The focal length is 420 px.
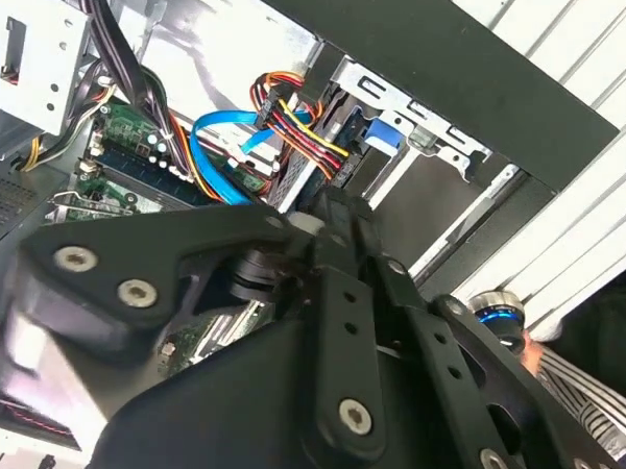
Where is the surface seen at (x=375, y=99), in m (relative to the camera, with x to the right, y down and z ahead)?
(0.027, -0.058, 0.178)

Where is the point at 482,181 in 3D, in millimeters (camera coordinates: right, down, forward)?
(82, -25, 199)

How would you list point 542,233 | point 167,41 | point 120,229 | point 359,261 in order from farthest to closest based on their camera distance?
point 542,233 > point 167,41 > point 359,261 > point 120,229

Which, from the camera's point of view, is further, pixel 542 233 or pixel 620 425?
pixel 620 425

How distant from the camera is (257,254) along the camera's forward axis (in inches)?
4.13

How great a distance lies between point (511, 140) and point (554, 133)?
18 mm

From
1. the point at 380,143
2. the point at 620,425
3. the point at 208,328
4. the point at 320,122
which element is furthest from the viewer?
the point at 620,425

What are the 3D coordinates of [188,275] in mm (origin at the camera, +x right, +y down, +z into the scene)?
(-27, 9, 89)

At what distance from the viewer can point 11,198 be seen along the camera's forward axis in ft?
1.09

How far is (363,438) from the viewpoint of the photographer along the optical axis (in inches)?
2.36

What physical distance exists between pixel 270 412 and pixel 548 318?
516 millimetres

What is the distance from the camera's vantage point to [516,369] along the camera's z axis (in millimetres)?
100

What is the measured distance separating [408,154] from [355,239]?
0.09m

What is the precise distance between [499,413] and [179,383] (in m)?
0.08

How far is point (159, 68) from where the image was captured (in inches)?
13.21

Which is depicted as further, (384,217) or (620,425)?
(620,425)

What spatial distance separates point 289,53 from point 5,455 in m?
1.54

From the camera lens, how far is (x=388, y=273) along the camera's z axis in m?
0.12

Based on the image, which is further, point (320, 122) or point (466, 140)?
point (320, 122)

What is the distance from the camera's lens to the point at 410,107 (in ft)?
0.59

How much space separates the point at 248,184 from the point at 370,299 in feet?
0.82

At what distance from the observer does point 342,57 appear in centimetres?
16.8

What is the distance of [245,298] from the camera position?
10.7 centimetres
